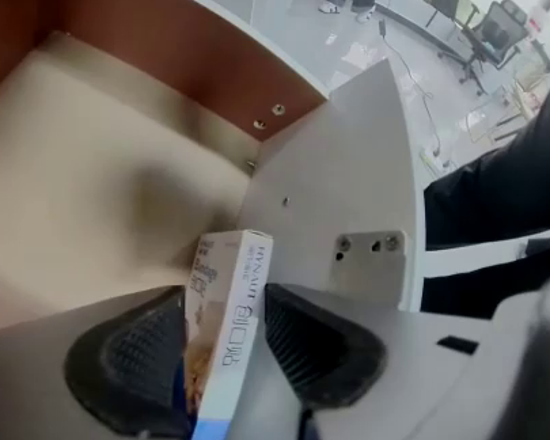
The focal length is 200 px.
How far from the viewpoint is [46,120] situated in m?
0.077

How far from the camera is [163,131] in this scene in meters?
0.141

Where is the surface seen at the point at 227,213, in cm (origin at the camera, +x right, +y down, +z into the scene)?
(-4.3, -0.5, 18.3)

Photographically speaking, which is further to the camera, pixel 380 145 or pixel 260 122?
pixel 260 122

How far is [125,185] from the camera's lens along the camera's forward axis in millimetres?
122

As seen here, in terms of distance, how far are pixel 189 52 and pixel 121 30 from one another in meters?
0.060

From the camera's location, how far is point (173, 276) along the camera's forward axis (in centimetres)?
14.6

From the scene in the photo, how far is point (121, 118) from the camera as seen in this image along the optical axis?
117 mm

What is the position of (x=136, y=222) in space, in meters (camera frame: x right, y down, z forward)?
(-0.100, 0.005, 0.128)

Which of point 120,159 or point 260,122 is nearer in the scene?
point 120,159

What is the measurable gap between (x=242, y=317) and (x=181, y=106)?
0.174 metres

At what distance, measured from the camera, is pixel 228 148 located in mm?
186

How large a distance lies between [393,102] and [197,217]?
0.166m

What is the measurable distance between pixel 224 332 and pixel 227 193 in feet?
0.391

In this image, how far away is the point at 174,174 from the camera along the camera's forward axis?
5.84 inches

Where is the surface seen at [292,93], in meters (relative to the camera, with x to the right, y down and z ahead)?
(0.019, -0.105, 0.154)

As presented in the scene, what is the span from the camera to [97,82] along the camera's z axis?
99 millimetres

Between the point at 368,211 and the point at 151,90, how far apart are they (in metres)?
0.189

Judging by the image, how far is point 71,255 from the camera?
96mm

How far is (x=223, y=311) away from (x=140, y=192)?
104 millimetres

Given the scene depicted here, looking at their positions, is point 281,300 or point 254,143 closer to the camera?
point 281,300
